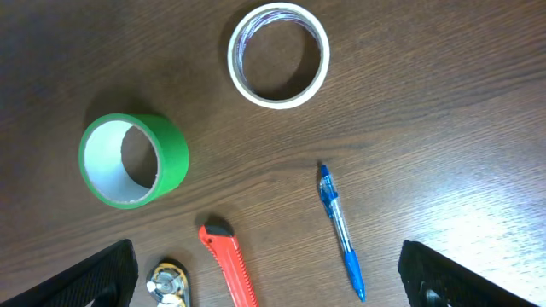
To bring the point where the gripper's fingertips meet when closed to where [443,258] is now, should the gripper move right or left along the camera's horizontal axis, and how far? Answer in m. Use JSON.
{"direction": "right", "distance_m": 0.048}

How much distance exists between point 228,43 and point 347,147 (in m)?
0.155

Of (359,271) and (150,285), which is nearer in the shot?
(359,271)

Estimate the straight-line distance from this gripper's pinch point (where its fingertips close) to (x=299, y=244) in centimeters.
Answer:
20.3

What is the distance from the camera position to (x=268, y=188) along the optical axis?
284 millimetres

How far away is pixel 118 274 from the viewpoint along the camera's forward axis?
83mm

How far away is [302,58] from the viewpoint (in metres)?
0.262

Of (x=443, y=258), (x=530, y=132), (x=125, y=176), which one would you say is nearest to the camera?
(x=443, y=258)

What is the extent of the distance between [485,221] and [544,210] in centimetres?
4.7

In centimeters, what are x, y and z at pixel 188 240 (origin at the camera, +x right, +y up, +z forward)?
(-9.1, -9.8, 30.7)

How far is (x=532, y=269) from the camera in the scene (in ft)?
0.822

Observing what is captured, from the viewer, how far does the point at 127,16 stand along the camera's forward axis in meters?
0.288

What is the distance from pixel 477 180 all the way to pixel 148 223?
338mm

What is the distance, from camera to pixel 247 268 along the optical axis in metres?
0.299

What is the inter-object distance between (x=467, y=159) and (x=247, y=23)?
233 millimetres

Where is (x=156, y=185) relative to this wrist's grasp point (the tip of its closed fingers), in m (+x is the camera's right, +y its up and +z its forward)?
(-0.103, 0.005, 0.156)

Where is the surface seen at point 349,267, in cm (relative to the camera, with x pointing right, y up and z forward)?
(7.8, -11.4, 27.3)

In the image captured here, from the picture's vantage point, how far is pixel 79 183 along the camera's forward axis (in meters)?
0.324

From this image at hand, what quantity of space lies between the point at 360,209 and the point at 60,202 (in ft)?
1.138

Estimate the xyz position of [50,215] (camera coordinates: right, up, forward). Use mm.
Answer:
(-270, -77, 337)

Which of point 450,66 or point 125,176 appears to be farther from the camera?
point 125,176

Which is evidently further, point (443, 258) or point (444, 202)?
point (444, 202)

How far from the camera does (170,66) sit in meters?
0.286

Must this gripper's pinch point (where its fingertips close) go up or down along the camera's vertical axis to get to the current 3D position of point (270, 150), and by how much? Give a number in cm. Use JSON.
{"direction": "up", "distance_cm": 3.7}

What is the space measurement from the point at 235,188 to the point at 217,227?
4.4 centimetres

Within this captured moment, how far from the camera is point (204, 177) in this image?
29.5 cm

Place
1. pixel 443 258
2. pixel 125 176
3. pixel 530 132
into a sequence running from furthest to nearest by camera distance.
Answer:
pixel 125 176 > pixel 530 132 > pixel 443 258
